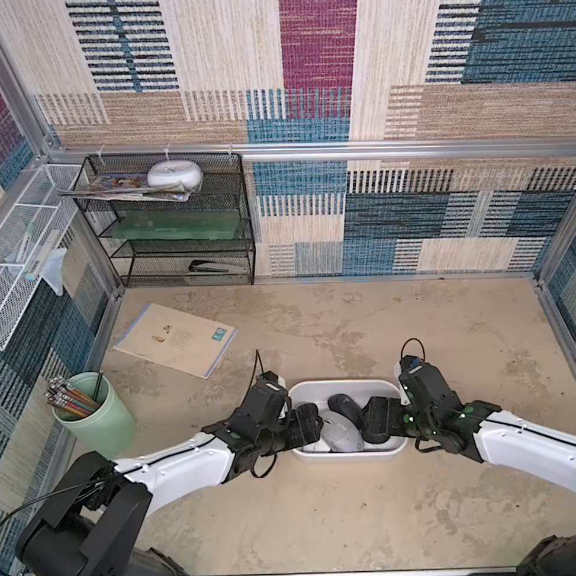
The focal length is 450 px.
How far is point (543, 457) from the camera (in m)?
0.53
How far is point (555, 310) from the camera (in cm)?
121.3
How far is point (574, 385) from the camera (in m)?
1.02
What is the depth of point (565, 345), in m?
1.12
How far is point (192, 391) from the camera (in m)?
1.03
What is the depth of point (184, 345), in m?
1.09
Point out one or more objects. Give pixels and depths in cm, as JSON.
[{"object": "beige booklet", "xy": [183, 342], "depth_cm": 109.7}]
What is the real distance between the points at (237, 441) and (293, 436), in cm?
16.5
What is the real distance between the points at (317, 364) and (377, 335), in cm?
17.7
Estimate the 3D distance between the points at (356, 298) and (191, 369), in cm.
45.7
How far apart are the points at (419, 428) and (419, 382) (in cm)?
9.5
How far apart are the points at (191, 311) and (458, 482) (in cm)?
74.7
